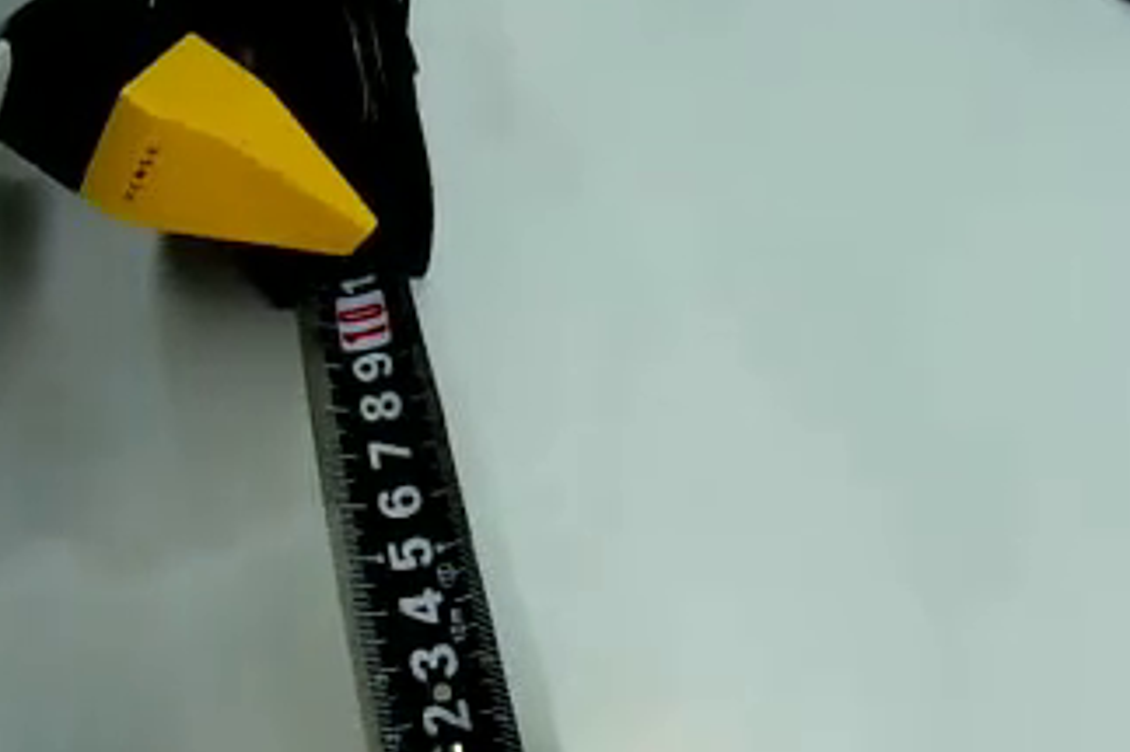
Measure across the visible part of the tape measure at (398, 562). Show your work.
Actual size ≈ 2.3 cm
Endpoints: (339, 577), (469, 546)
Apparent size = √((469 - 339)² + (577 - 546)²) = 134 px
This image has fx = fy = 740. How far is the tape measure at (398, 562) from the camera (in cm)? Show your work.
Distance from the camera = focal length × actual size / apparent size = 740 × 2.3 / 134 = 12.7 cm
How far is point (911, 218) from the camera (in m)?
0.170
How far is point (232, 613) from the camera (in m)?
0.143
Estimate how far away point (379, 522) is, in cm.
12.5
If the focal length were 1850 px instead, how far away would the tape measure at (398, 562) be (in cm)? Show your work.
Distance from the camera = focal length × actual size / apparent size = 1850 × 2.3 / 134 = 31.8 cm
